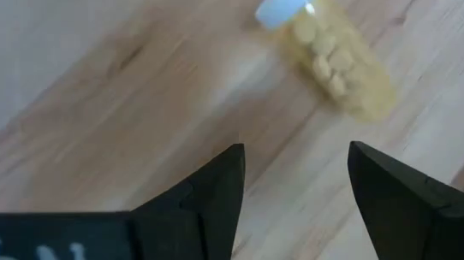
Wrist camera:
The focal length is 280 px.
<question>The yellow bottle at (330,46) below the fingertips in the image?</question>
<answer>No.</answer>
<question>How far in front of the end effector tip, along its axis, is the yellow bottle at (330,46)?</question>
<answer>Something like 2.0 centimetres.</answer>
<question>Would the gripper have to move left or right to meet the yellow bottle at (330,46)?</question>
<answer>The answer is right.</answer>
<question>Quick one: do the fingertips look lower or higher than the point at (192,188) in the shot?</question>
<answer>The fingertips are higher in the shot.</answer>
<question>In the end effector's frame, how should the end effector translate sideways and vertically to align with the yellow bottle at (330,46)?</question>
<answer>Move the gripper 1.5 centimetres to the right and 3.9 centimetres up.</answer>
